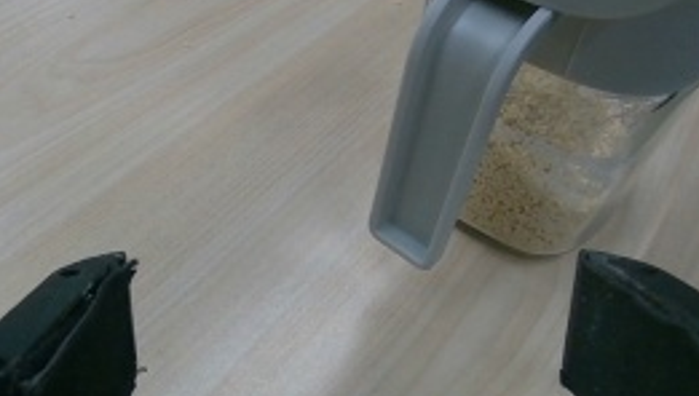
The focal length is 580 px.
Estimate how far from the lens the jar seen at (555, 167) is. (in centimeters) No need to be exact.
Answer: 17 cm
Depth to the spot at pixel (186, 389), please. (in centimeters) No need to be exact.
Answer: 15 cm
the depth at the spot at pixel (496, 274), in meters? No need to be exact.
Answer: 0.19 m
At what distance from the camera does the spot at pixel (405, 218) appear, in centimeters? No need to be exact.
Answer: 16 cm
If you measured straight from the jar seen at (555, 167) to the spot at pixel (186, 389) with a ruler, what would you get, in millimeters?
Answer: 120 mm
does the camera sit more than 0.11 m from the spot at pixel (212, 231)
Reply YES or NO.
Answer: YES
